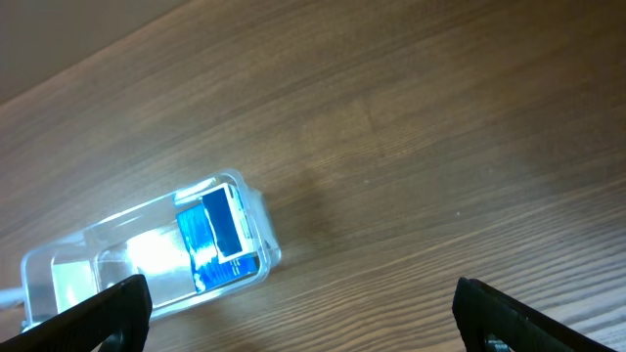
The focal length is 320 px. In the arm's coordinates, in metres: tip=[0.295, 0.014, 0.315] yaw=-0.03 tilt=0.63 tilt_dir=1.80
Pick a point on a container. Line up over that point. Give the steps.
Container: pixel (192, 239)
Going straight down, the gripper lands at: (357, 244)
Offset right in the picture: about -0.215 m
Offset up in the picture: about 0.007 m
Picture right, in the arm's axes = (cos(yaw), sin(yaw)) = (cos(-0.03), sin(-0.03)) = (1.000, -0.030)
Picture up, in the arm's axes = (-sin(yaw), cos(yaw)) = (0.030, 1.000)
Move = offset right * picture right + offset up * picture up = -0.215 * (1.000, -0.030) + 0.007 * (0.030, 1.000) = (-0.215, 0.013) m
Target = tip + move = (0.295, 0.014) + (-0.215, 0.013) = (0.080, 0.027) m
Distance to move = sqrt((-0.215)^2 + 0.013^2) = 0.215 m
Lined up before moving (within 0.02 m)? 0.215 >= 0.02, so no
